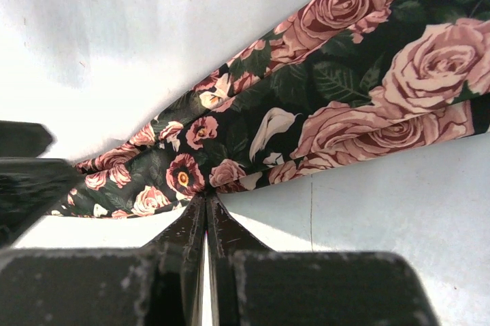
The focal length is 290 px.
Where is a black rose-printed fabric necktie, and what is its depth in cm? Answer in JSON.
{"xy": [359, 85], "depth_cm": 8.8}
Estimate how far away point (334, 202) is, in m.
0.118
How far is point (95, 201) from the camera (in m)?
0.183
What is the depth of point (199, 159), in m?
0.129
